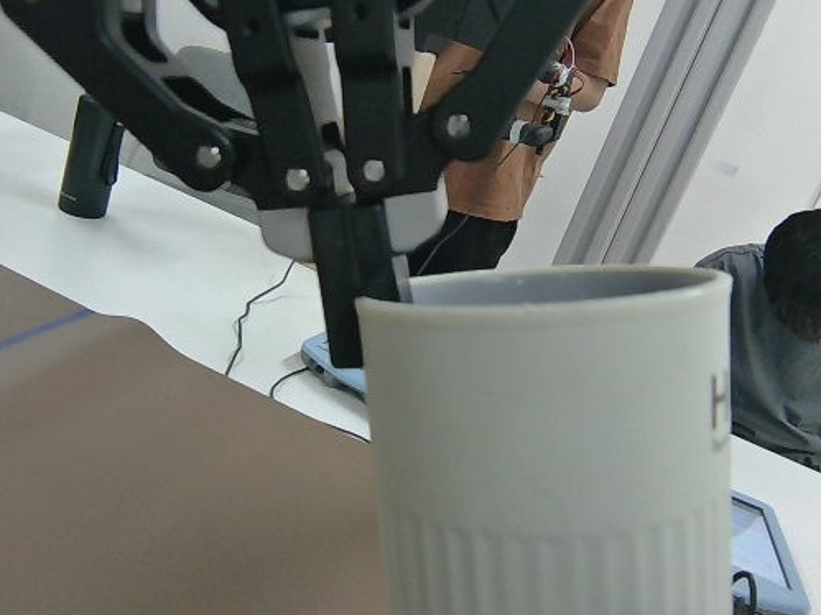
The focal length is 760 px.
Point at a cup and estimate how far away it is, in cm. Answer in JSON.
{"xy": [550, 408], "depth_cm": 12.7}
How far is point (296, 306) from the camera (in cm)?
112.0
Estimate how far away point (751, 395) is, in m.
1.53
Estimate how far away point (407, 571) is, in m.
0.15
